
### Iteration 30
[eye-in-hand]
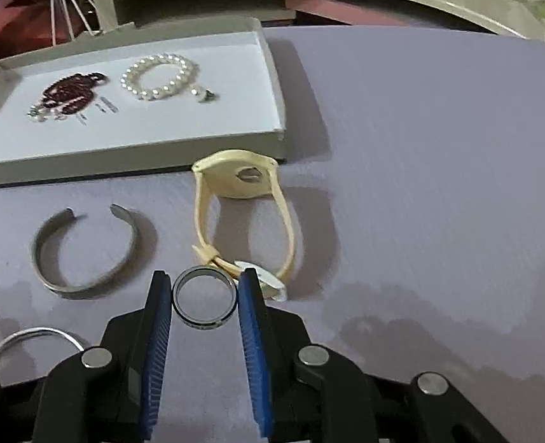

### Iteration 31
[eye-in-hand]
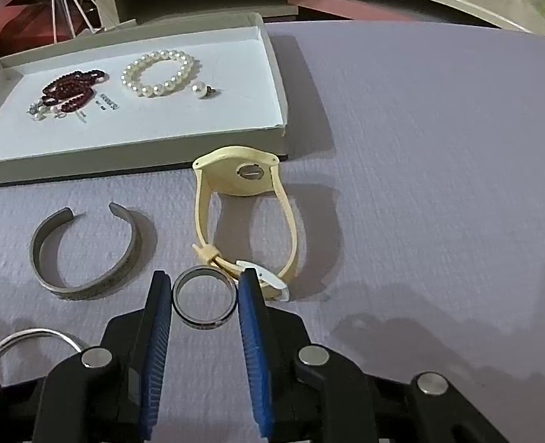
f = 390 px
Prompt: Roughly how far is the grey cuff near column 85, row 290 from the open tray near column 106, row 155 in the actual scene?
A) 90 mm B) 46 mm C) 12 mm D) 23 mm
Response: A

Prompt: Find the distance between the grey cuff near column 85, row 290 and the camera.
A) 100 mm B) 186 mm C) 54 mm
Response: B

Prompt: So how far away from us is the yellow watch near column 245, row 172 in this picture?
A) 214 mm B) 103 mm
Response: A

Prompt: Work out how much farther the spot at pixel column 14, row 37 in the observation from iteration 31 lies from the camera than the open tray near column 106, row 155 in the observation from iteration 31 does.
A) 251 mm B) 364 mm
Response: B

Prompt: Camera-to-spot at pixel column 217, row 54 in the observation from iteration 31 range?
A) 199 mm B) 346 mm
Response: B

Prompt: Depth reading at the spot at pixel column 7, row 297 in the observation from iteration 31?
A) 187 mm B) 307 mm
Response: A

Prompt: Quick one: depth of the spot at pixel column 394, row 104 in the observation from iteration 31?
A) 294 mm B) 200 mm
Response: A

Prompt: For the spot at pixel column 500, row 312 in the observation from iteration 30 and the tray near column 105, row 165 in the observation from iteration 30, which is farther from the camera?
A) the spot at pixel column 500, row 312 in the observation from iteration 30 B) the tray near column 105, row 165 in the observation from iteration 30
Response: B

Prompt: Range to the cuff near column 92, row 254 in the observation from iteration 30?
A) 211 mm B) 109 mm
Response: A

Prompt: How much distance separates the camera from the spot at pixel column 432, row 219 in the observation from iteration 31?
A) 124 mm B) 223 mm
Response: B

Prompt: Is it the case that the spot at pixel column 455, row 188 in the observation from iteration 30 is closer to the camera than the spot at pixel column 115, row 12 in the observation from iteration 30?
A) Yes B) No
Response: A

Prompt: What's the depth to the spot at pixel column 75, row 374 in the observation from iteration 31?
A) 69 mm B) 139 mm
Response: A

